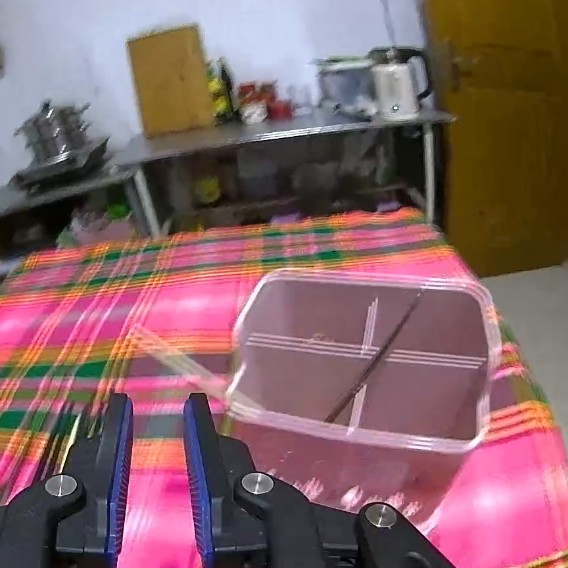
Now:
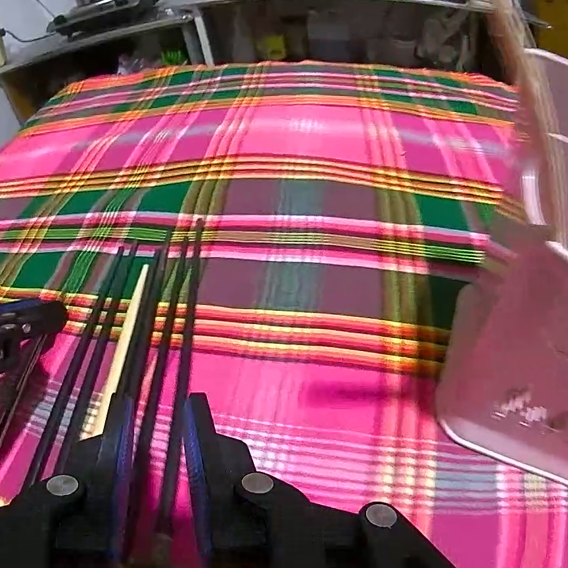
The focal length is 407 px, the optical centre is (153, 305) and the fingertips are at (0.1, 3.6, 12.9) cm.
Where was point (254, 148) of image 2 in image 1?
[153, 327]
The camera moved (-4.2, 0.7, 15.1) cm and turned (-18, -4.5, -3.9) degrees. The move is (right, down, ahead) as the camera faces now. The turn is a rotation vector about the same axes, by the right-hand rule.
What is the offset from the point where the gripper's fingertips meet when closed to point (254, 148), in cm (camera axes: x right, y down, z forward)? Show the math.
Match in image 1: (153, 327)
Lens distortion: too large to triangulate
Depth ≈ 30.1 cm
Right of the camera ≈ 8.1 cm
Down from the camera ≈ -12.5 cm
Offset = (right, down, depth) − fingertips = (8.1, -12.5, 30.1) − (0.1, 3.6, 12.9) = (8.0, -16.1, 17.2) cm
Would closing now pinch that exact spot? no
